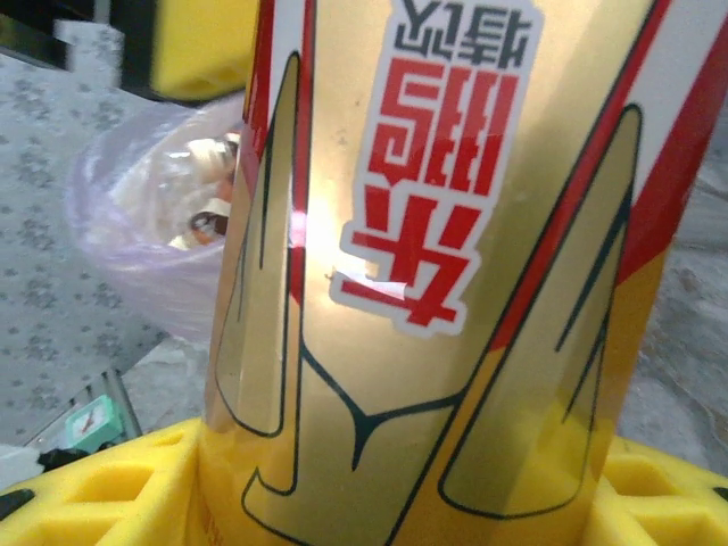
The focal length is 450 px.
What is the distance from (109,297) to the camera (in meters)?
0.681

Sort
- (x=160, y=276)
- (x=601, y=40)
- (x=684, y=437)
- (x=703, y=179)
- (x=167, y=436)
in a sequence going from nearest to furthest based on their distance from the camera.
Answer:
(x=601, y=40) → (x=167, y=436) → (x=160, y=276) → (x=684, y=437) → (x=703, y=179)

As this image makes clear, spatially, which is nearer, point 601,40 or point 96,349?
point 601,40

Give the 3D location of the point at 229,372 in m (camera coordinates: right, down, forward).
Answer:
(-0.019, 0.014, 0.062)

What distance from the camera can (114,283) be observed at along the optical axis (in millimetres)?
247

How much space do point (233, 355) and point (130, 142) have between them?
373 millimetres

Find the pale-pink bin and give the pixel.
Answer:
[149,228]

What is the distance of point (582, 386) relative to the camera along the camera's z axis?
54 millimetres

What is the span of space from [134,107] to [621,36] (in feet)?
2.259

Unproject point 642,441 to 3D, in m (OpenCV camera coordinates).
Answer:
(0.223, 0.136, 0.354)

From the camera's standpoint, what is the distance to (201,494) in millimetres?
62

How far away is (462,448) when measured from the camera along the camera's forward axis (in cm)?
5.4

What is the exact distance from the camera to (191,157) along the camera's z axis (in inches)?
13.23

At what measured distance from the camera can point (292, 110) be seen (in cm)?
5.4

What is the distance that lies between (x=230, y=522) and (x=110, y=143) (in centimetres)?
37.2

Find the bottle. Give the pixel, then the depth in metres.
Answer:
(432, 286), 0.053 metres

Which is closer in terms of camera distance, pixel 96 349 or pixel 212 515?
pixel 212 515

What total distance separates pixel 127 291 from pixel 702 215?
0.551 metres

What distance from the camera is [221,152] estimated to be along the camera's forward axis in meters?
0.337
